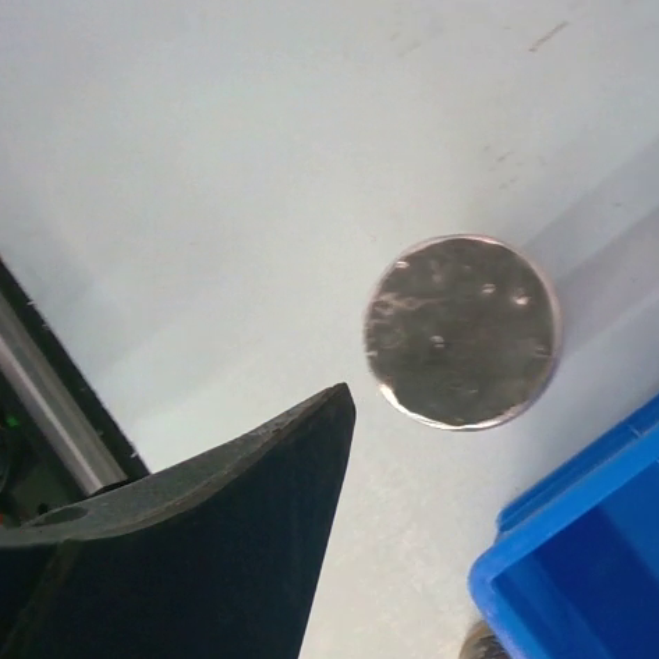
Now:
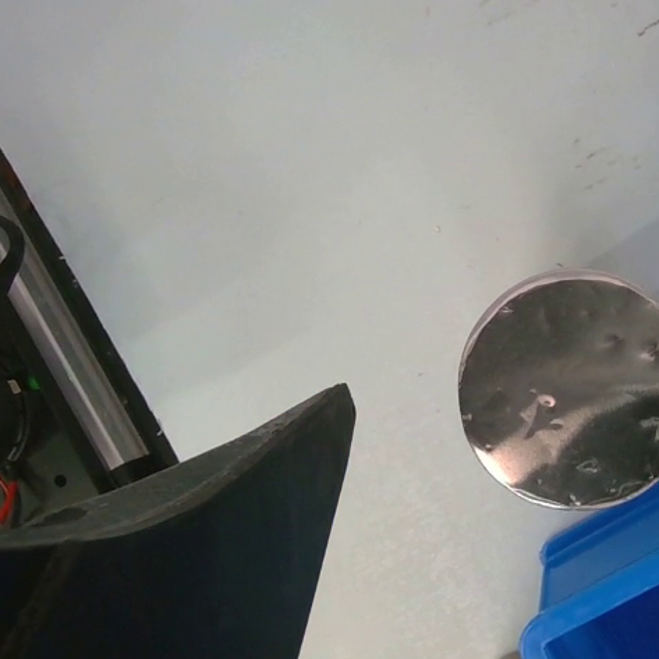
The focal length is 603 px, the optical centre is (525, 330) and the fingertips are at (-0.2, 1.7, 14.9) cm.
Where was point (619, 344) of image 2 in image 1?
[496, 293]
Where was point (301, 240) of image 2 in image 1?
[249, 262]
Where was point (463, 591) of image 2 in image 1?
[430, 568]
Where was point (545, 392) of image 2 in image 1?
[435, 333]
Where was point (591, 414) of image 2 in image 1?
[473, 347]
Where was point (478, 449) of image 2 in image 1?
[380, 383]
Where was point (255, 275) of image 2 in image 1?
[210, 299]
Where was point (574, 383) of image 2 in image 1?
[458, 325]
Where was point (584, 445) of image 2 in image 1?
[467, 371]
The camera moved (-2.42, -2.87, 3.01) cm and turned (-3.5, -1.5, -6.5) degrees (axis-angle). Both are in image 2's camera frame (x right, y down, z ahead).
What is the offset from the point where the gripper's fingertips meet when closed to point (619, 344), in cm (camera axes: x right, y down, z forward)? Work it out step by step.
In image 1: (496, 293)
Lens distortion: small
With the camera's turn undone = (496, 293) rotated by (3.5, 1.5, 6.5) degrees = (518, 254)
Disparity in x = 518 − 619 = -101 px
Pixels from centre = 518 − 525 = -7 px
Depth = (focal length × move right − pixels from centre × move ahead) ÷ disparity = (603 × (-2.42) − (-7) × 3.01) ÷ (-101) = (-1459.26 − (-21.07)) ÷ (-101) = -1438.19 ÷ (-101) = 14.2 cm
Right of the camera = (x − centre x) × depth ÷ focal length = (619 − 525) × 14.2 ÷ 603 = 2.2 cm
Down from the camera = (y − centre y) × depth ÷ focal length = (344 − 330) × 14.2 ÷ 603 = 0.3 cm
Offset = (right, down, depth) − fingertips = (2.2, 0.3, 14.2) − (-0.2, 1.7, 14.9) = (2.4, -1.4, -0.7) cm
Between the fingers? maybe
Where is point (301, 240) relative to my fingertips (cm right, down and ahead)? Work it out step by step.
In image 1: (249, 262)
Lens distortion: small
With the camera's turn undone = (249, 262) rotated by (3.5, 1.5, 6.5) degrees = (277, 195)
Disparity in y = 195 − 240 = -45 px
Pixels from centre = 195 − 330 = -135 px
Depth = (focal length × move down − pixels from centre × move ahead) ÷ disparity = (603 × (-2.87) − (-135) × 3.01) ÷ (-45) = (-1730.61 − (-406.35)) ÷ (-45) = -1324.26 ÷ (-45) = 29.4 cm
Right of the camera = (x − centre x) × depth ÷ focal length = (301 − 525) × 29.4 ÷ 603 = -10.9 cm
Down from the camera = (y − centre y) × depth ÷ focal length = (240 − 330) × 29.4 ÷ 603 = -4.4 cm
Offset = (right, down, depth) − fingertips = (-10.9, -4.4, 29.4) − (-0.2, 1.7, 14.9) = (-10.7, -6.1, 14.5) cm
Between the fingers? no
